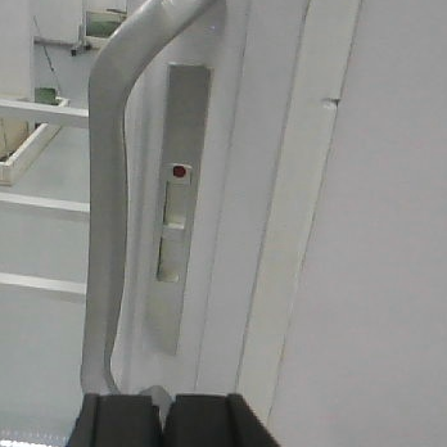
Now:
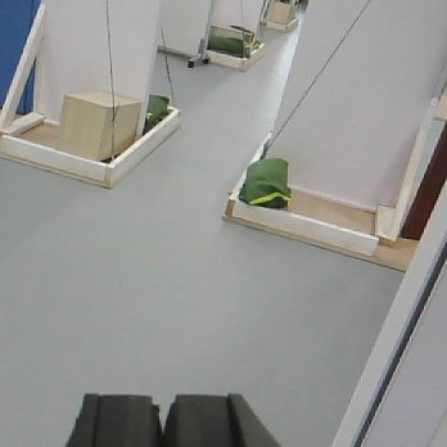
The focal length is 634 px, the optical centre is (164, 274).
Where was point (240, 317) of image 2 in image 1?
hidden
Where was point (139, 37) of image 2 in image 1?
[13, 33]
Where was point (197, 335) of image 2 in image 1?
hidden
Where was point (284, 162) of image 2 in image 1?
hidden
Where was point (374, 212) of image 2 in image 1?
hidden
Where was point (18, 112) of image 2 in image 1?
out of view
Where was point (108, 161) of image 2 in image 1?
[4, 159]
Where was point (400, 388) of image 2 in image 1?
[219, 290]
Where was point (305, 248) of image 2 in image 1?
hidden
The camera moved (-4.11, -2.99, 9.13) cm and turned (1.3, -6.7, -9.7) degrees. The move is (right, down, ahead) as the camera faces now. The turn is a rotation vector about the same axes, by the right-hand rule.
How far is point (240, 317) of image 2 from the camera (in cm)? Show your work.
In image 1: hidden, so can't triangulate
Depth ≈ 201.4 cm
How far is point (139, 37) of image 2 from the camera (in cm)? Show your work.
In image 1: (13, 33)
Lens distortion: small
With the camera's turn undone = (13, 33) rotated by (-1.3, 6.7, 9.7) degrees = (130, 38)
Parallax in x = 130 - 139 = -9 px, too small to triangulate
Depth ≈ 287.7 cm
